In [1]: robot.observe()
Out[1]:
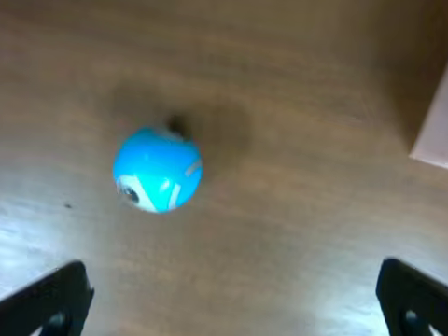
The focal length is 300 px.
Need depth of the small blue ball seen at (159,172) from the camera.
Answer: ~192mm
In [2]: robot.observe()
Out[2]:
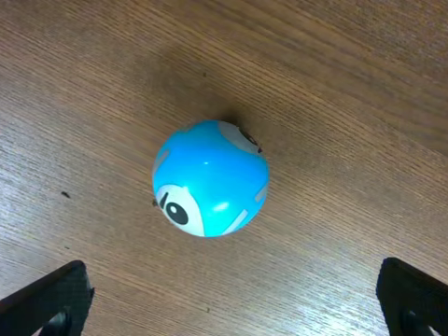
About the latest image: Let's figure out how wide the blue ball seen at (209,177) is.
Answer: ~56mm
